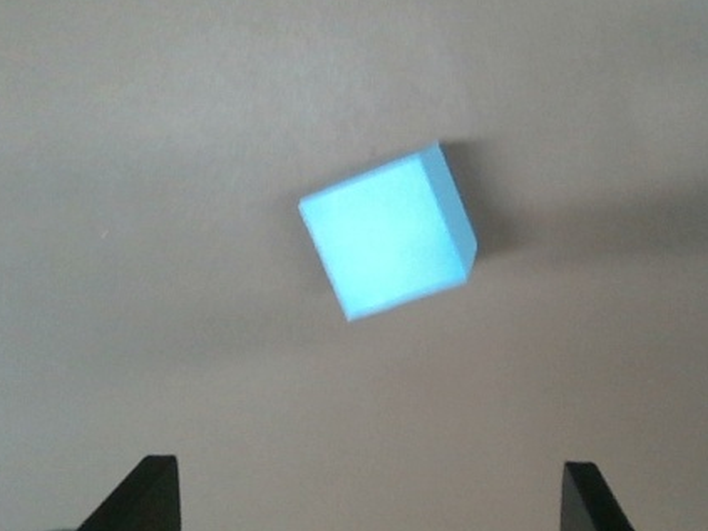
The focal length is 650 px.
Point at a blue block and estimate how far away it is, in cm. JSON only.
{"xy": [390, 228], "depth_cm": 29.0}
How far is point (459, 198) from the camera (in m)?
0.334
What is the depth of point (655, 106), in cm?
31.1
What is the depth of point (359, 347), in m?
0.371
